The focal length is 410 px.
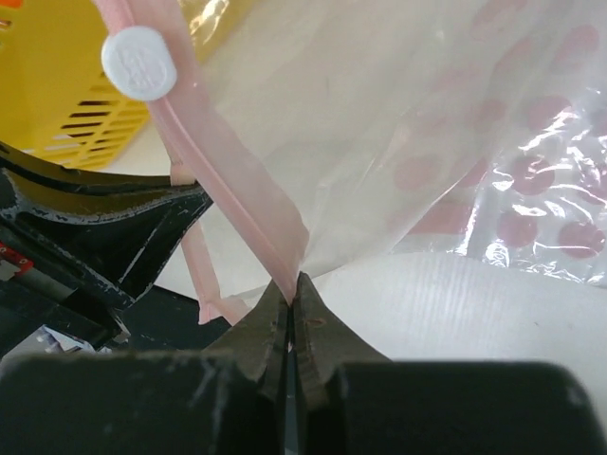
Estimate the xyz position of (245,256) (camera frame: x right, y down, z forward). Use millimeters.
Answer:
(-61, 28, 409)

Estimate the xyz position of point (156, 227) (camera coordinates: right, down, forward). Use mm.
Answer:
(-78, 0, 213)

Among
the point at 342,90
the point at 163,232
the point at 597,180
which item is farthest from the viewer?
the point at 342,90

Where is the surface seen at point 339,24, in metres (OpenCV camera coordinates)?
(0.027, -0.163, 0.327)

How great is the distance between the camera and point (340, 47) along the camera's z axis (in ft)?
1.085

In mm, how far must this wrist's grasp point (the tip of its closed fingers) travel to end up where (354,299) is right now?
233

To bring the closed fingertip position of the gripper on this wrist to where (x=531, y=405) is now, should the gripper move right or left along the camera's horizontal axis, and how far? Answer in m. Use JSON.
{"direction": "right", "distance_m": 0.025}

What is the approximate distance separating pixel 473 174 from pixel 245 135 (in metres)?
0.202

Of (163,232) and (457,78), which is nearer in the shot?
(163,232)

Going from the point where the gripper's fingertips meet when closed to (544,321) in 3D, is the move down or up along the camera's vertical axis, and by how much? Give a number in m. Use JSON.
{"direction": "down", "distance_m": 0.054}

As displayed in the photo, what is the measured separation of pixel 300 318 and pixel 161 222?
13.8 cm

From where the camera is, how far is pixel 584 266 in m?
0.292

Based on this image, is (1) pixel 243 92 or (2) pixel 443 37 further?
(1) pixel 243 92

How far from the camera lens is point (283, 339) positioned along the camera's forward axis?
0.086m

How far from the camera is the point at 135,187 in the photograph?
206mm

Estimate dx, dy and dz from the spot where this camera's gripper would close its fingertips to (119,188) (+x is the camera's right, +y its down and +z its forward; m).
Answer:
(-0.085, -0.036, 0.051)

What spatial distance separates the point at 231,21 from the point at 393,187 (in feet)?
0.674

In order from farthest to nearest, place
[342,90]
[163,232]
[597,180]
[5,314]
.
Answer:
[342,90], [597,180], [163,232], [5,314]

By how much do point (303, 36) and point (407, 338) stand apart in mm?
272

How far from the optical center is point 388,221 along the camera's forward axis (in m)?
0.340

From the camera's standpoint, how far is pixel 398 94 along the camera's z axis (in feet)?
1.049

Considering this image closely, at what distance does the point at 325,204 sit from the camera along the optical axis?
1.188 feet

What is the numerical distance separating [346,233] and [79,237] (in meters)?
0.229

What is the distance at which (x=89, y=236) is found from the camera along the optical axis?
0.571 feet

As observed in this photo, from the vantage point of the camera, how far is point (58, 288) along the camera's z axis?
0.159 metres

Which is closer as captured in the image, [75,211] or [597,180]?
[75,211]
